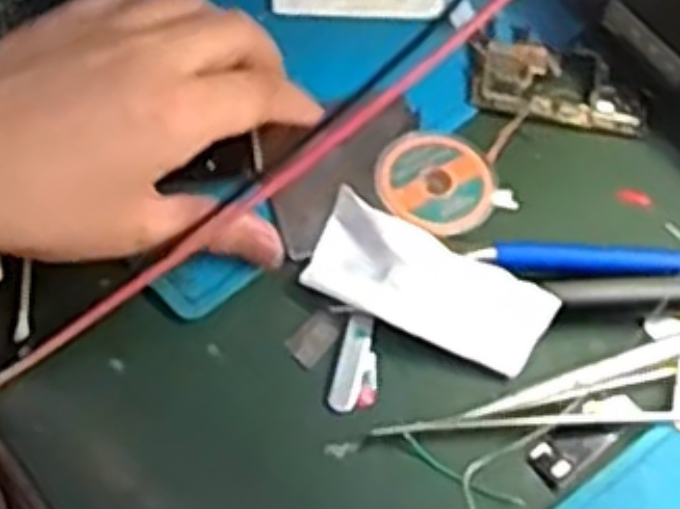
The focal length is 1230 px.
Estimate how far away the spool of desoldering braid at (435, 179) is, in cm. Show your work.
Opposite edges: (374, 185), (496, 185)
Real size ≈ 4.7 cm
Size in the image = 496 - 374 = 122 px
Distance = focal length · real size / size in the image = 1230 · 4.7 / 122 = 47.4 cm
